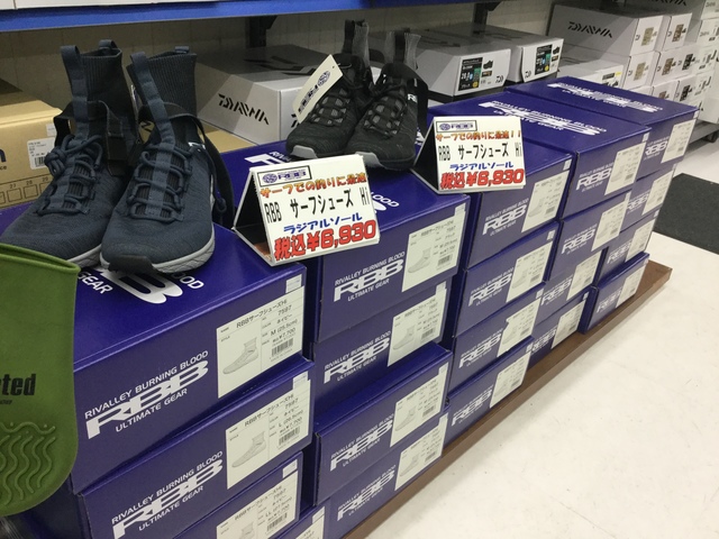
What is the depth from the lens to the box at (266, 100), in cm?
135.4
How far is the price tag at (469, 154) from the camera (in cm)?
91.6
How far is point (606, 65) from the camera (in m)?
2.28
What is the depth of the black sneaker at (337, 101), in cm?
103.0
